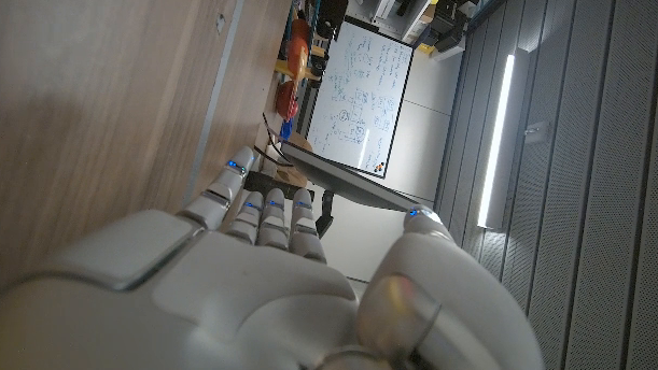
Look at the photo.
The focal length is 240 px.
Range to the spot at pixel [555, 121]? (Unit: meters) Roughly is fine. 1.50 m
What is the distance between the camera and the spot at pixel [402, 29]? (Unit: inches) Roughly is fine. 95 in
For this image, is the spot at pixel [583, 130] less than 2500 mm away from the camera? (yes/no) yes
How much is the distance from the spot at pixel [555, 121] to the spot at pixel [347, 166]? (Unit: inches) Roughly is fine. 54 in
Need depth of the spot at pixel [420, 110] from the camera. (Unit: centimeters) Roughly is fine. 250 cm
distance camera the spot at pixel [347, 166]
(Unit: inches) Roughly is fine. 83 in
